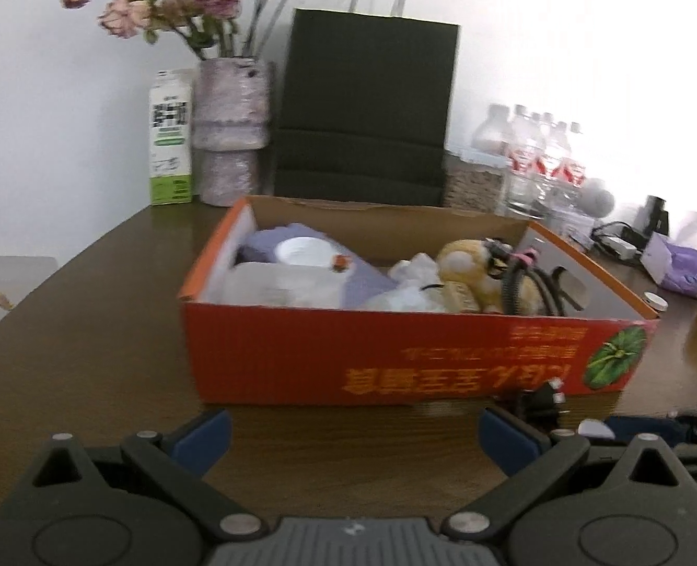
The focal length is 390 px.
**Could you check if the flower vase near column 231, row 131 is closer to the camera than 400 millimeters? Answer in JSON.**
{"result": false}

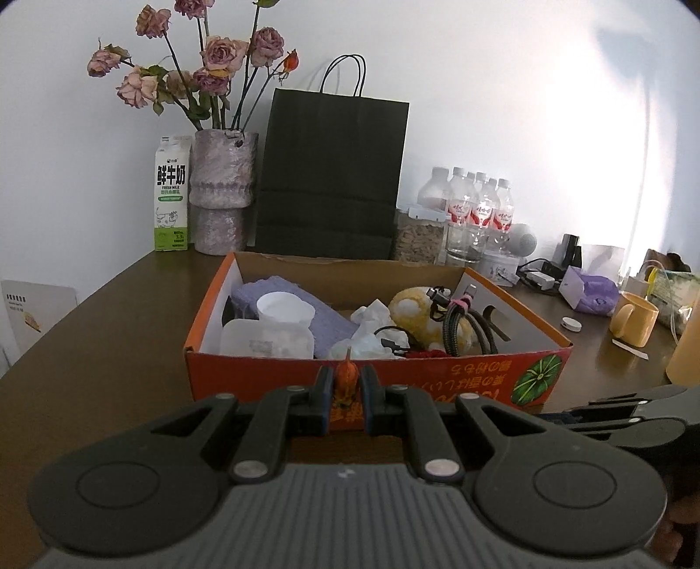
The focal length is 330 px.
**Could you check if the spot at pixel column 247, row 550 is closer to the camera than 20 millimeters? Answer in JSON.**
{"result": false}

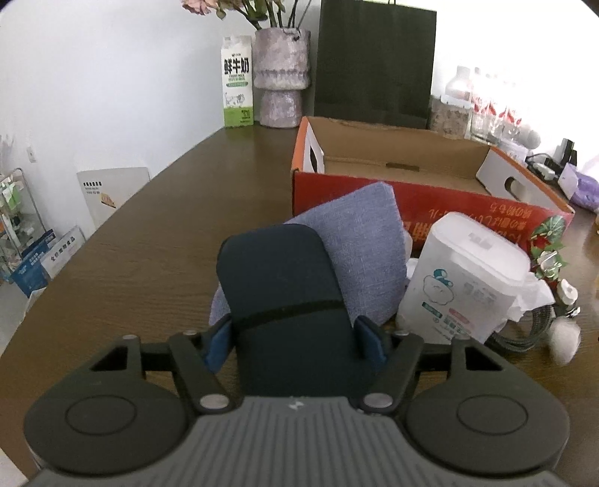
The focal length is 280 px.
**Could you check if the milk carton near column 236, row 80 is closer to the camera than 300 millimeters? Answer in JSON.**
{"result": false}

